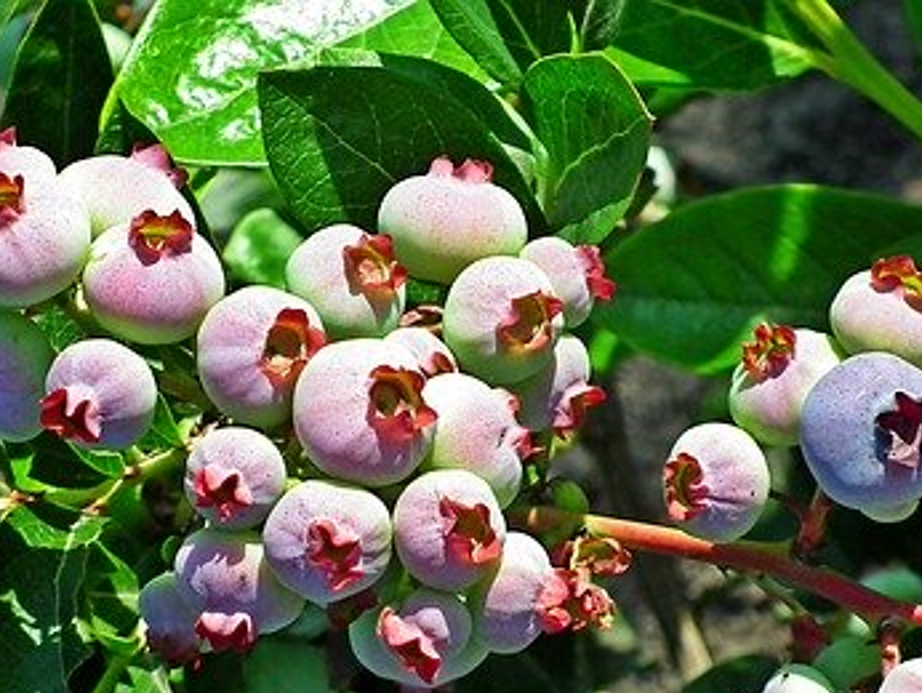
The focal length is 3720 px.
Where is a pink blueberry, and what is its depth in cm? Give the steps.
Location: (451, 219)
Edges: (377, 225), (523, 214)
Size in the image = √((523 - 377)² + (225 - 214)²) = 146 px
Real size ≈ 1.2 cm
Depth = focal length · real size / size in the image = 3720 · 1.2 / 146 = 30.6 cm
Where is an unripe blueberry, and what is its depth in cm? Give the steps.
Location: (875, 433)
Edges: (867, 355), (886, 510)
Size in the image = √((886 - 867)² + (510 - 355)²) = 156 px
Real size ≈ 1.2 cm
Depth = focal length · real size / size in the image = 3720 · 1.2 / 156 = 28.6 cm
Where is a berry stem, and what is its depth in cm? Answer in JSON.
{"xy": [784, 571], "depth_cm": 30.5}
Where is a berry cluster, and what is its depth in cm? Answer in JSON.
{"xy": [297, 395], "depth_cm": 28.5}
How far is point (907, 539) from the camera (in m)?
0.413
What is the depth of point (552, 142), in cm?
31.6
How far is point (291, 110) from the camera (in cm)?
30.9
